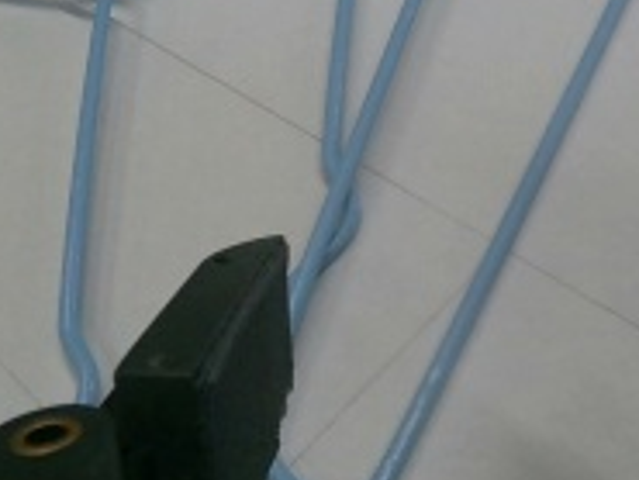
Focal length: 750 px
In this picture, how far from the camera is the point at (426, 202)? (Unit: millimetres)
The depth is 182 mm.
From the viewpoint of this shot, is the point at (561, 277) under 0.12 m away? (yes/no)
no
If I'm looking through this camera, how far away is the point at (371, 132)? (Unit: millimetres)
Roughly 201 mm.
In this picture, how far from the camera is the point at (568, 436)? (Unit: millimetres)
Its depth is about 139 mm.
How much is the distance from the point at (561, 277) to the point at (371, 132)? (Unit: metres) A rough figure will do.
roughly 0.07 m
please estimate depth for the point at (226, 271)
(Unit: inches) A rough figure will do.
Depth: 4 in.
